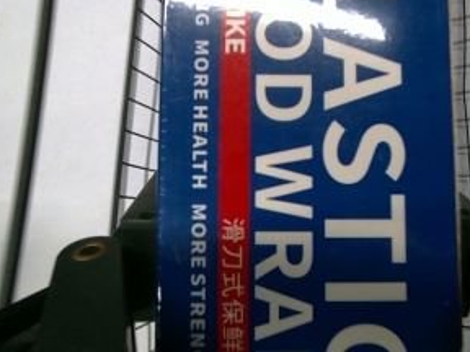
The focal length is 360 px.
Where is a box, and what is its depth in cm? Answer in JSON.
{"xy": [305, 124], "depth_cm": 5.6}
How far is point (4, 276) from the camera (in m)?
0.247
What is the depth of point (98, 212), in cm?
22.9
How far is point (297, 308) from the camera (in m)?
0.054
